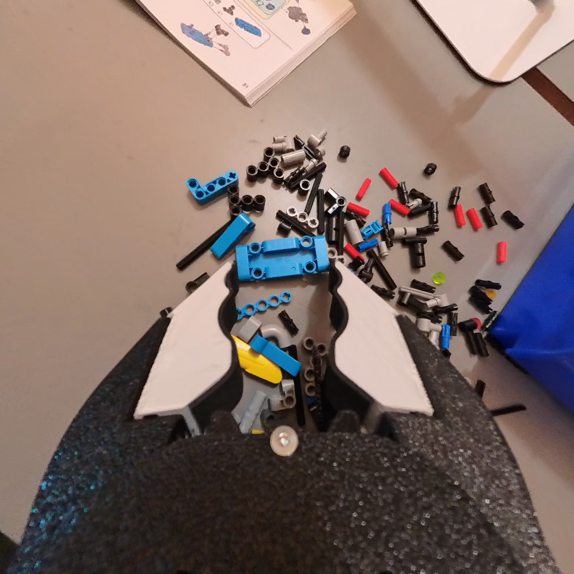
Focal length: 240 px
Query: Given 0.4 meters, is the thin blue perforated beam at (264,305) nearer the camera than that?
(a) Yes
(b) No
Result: a
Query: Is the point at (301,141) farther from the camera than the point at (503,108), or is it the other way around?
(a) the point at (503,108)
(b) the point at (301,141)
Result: a
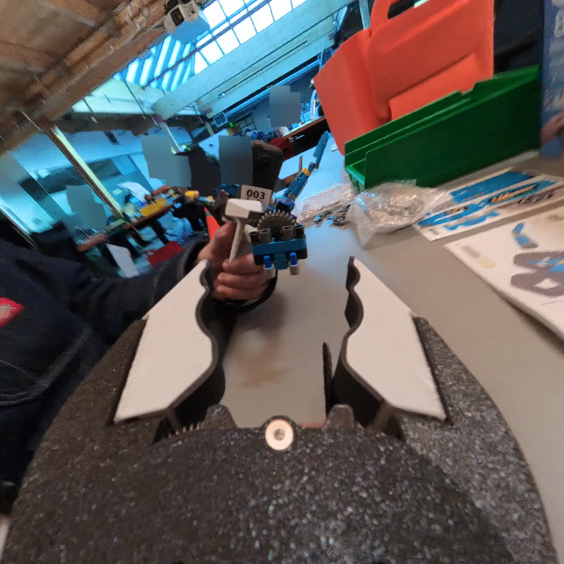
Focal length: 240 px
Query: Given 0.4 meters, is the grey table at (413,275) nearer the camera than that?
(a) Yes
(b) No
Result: a
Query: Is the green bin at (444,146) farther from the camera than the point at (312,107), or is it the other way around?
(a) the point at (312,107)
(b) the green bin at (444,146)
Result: a
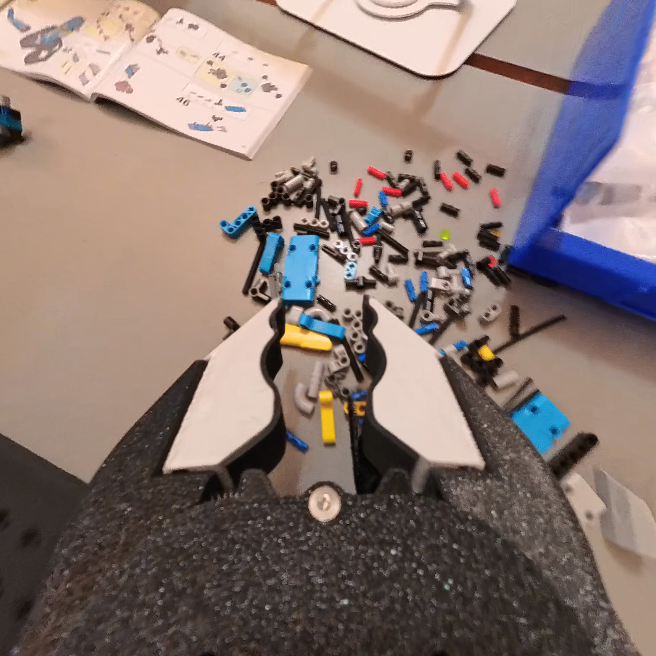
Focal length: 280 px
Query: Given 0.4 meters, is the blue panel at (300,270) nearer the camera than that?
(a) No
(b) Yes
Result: b
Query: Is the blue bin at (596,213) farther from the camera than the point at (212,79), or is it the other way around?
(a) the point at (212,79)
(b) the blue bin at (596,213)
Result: a
